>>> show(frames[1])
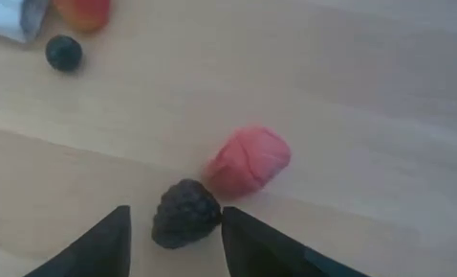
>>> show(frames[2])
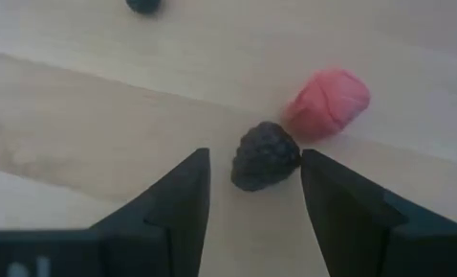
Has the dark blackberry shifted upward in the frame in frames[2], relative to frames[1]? yes
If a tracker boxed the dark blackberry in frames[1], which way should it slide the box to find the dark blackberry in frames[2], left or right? right
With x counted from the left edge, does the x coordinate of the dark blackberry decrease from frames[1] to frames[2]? no
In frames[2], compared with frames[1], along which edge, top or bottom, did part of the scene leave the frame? top
